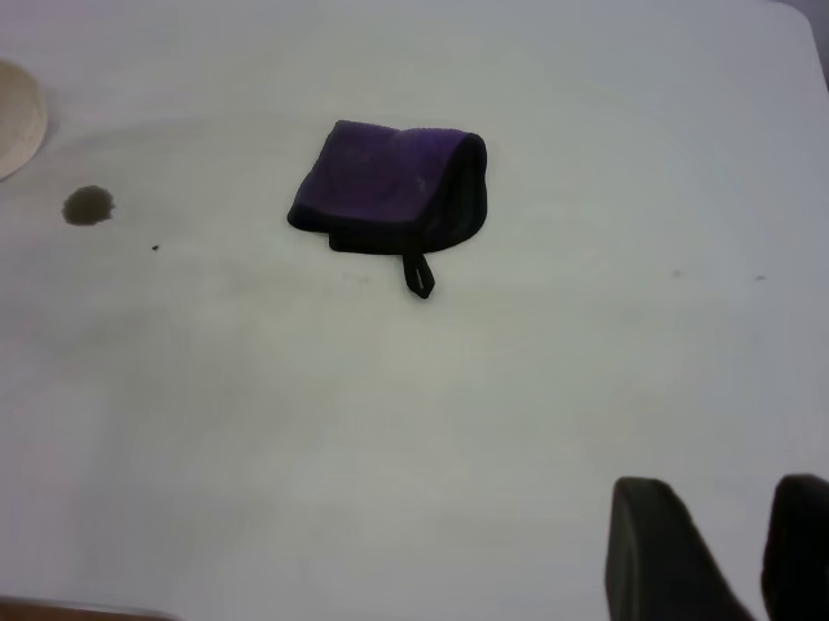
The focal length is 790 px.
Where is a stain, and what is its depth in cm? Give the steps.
Pixel: (88, 205)
Edges: (62, 214), (111, 198)
Apparent span = sqrt((111 - 62)**2 + (214 - 198)**2) = 52 px
Real span ~ 3.6 cm
Distance = focal length * real span / apparent span = 790 * 3.6 / 52 = 54.7 cm
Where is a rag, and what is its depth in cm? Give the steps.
Pixel: (389, 192)
Edges: (323, 147), (477, 231)
Apparent span = sqrt((477 - 323)**2 + (231 - 147)**2) = 175 px
Real span ~ 13.7 cm
Distance = focal length * real span / apparent span = 790 * 13.7 / 175 = 61.8 cm
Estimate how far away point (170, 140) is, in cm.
61.6
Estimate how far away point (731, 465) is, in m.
0.483
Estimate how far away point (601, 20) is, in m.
0.681
